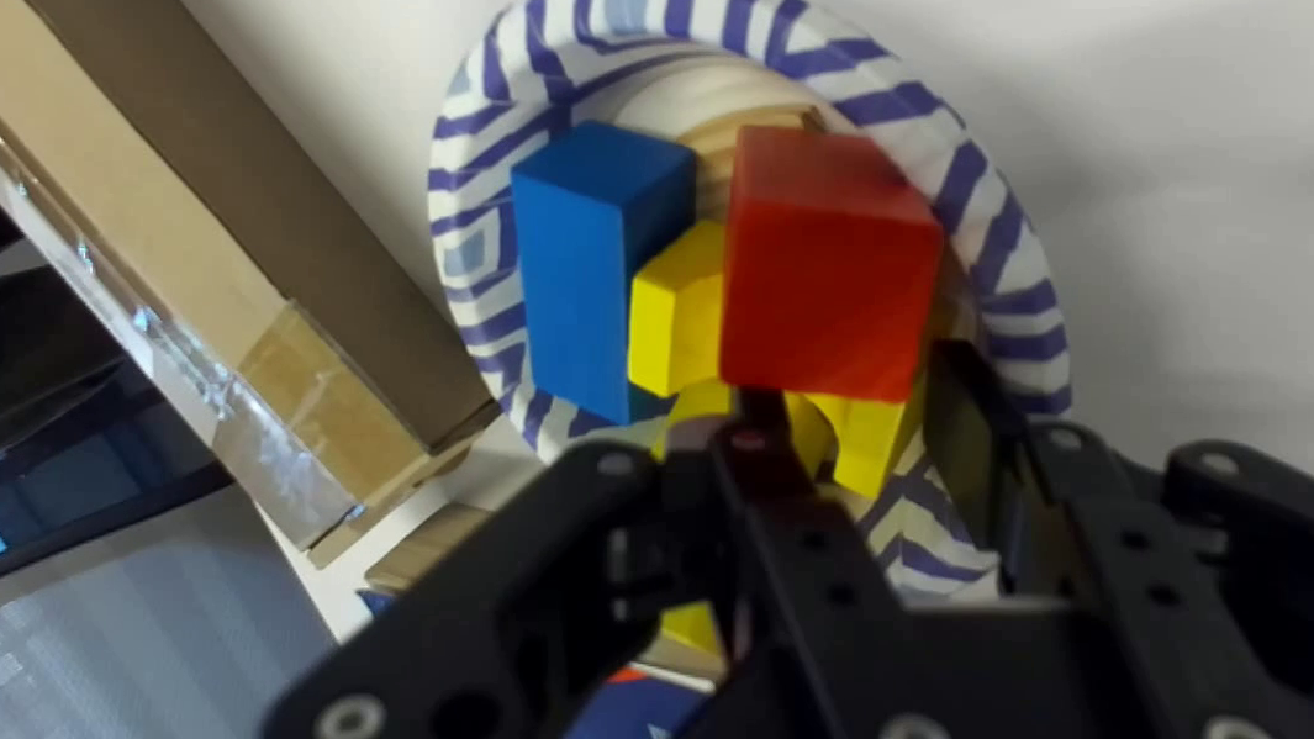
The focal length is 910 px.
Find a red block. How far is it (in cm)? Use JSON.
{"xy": [830, 275], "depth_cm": 14.2}
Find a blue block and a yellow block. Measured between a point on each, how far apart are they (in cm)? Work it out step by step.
Blue block: at (578, 284), depth ≈ 19.1 cm
Yellow block: at (874, 448), depth ≈ 16.5 cm
Difference across the image ≈ 6.5 cm
Depth difference = 19.1 - 16.5 = 2.6 cm
Total distance = √(difference across the image² + depth difference²) = √(6.5² + 2.6²) = 7.0 cm
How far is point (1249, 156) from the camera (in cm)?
14.9
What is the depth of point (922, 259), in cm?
13.9
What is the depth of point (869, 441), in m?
0.17
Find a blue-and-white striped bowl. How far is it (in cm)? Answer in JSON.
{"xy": [466, 210], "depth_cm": 20.2}
